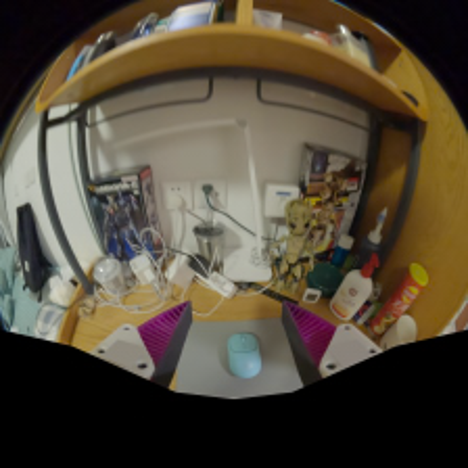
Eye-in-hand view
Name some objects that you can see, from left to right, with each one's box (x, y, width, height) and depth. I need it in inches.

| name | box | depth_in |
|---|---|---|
| model kit box | [88, 165, 73, 96] | 16.2 |
| clear plastic cup | [94, 257, 31, 38] | 15.7 |
| white power adapter | [130, 255, 27, 29] | 18.2 |
| white power adapter | [165, 255, 29, 33] | 17.4 |
| gray mouse pad | [176, 318, 127, 81] | 12.3 |
| silver metal tumbler | [194, 224, 30, 50] | 18.4 |
| white power strip | [196, 272, 42, 27] | 18.1 |
| light blue computer mouse | [228, 332, 33, 46] | 12.1 |
| model kit box | [299, 144, 67, 109] | 16.4 |
| white pump bottle | [330, 253, 48, 67] | 13.1 |

